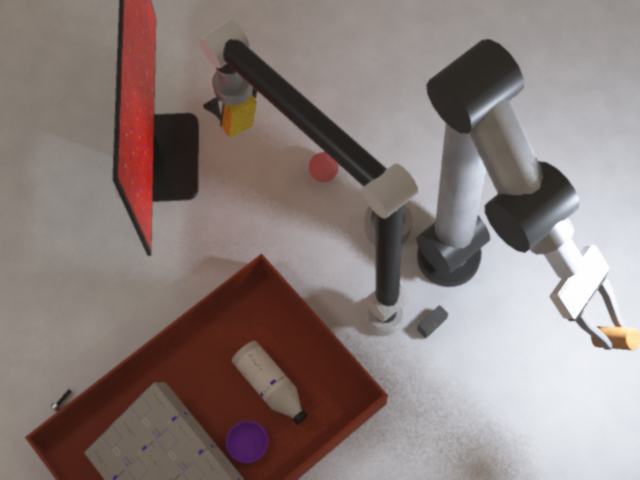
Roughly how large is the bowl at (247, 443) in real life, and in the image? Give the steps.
Actual size ~ 8.1 cm
Edges: (247, 421), (247, 462)
Apparent size = 462 - 421 = 41 px
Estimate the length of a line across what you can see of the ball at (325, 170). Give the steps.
Actual size ~ 6.4 cm
Edges: (311, 158), (333, 177)
Apparent size = sqrt((333 - 311)**2 + (177 - 158)**2) = 29 px
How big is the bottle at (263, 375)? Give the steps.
Actual size ~ 19.2 cm
Edges: (241, 348), (302, 420)
Apparent size = sqrt((302 - 241)**2 + (420 - 348)**2) = 94 px
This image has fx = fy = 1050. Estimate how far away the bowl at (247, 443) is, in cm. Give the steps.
Depth = focal length * actual size / apparent size = 1050 * 8.1 / 41 = 207.4 cm
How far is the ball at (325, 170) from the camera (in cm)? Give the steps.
Depth = focal length * actual size / apparent size = 1050 * 6.4 / 29 = 231.7 cm
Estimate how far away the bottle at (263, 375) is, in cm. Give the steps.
Depth = focal length * actual size / apparent size = 1050 * 19.2 / 94 = 214.5 cm
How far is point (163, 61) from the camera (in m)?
2.475
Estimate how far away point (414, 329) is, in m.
2.208
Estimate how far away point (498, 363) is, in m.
2.176
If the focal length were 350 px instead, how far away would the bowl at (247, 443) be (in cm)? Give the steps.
Depth = focal length * actual size / apparent size = 350 * 8.1 / 41 = 69.1 cm
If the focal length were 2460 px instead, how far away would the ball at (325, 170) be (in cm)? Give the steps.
Depth = focal length * actual size / apparent size = 2460 * 6.4 / 29 = 542.9 cm
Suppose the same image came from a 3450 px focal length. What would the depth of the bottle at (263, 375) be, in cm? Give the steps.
Depth = focal length * actual size / apparent size = 3450 * 19.2 / 94 = 704.7 cm
